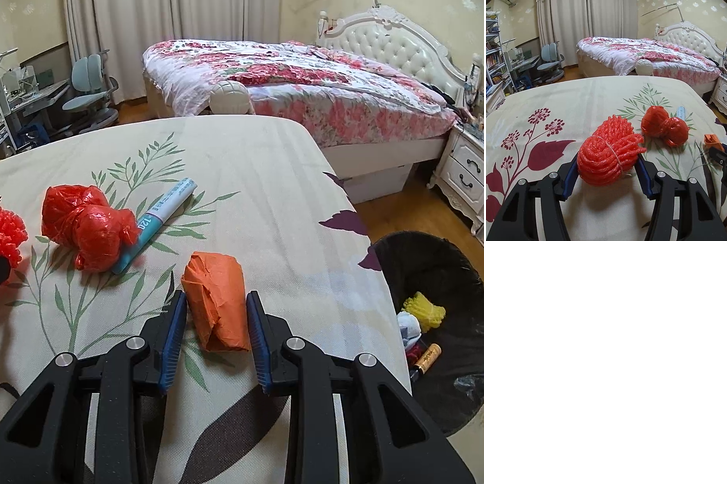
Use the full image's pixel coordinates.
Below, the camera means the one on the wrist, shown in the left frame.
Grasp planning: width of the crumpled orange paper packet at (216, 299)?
0.027 m.

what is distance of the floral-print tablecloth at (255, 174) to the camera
0.216 m.

